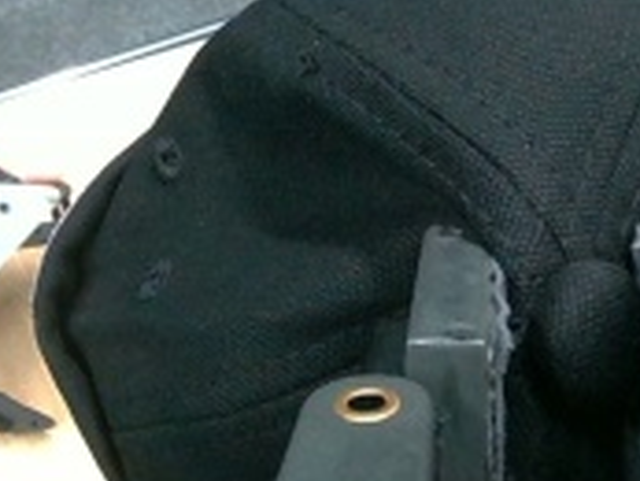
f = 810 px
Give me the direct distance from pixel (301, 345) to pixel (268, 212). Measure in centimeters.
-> 2.2 cm.
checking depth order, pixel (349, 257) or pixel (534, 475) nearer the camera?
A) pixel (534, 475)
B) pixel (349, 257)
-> A
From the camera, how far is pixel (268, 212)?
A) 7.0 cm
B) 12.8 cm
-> B
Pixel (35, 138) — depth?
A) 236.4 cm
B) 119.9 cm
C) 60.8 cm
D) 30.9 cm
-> C
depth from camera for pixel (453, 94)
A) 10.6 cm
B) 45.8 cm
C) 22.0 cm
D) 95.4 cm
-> A
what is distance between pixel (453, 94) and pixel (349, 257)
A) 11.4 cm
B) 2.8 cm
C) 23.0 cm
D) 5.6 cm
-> B
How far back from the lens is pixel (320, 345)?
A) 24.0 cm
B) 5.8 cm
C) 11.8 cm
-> C
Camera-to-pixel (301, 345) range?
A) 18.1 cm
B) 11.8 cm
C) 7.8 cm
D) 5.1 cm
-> B
